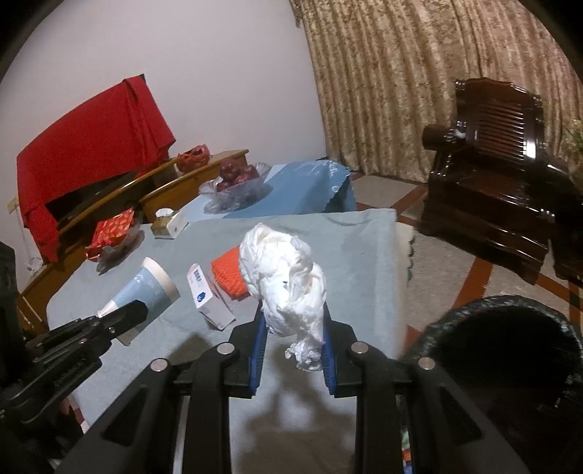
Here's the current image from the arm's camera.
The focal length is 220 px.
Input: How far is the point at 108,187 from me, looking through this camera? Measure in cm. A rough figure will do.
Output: Looks like 105cm.
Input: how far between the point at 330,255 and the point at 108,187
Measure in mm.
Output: I'd say 1482mm.
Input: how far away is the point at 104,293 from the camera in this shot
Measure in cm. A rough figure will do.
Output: The camera is 47cm from the point at 104,293.
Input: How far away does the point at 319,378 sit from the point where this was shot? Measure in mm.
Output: The point at 319,378 sits about 217mm away.
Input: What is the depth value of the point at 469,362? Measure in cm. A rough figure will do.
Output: It's 22cm away.
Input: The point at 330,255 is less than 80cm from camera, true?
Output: yep
